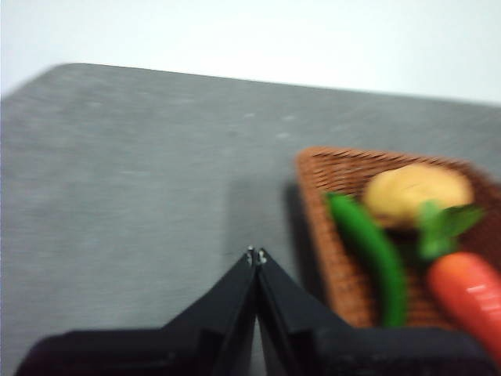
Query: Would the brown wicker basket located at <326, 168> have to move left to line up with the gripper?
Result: Yes
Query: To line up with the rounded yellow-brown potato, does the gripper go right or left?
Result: right
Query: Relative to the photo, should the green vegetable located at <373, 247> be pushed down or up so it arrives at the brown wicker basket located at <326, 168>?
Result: up
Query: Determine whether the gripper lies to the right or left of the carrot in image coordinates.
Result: left
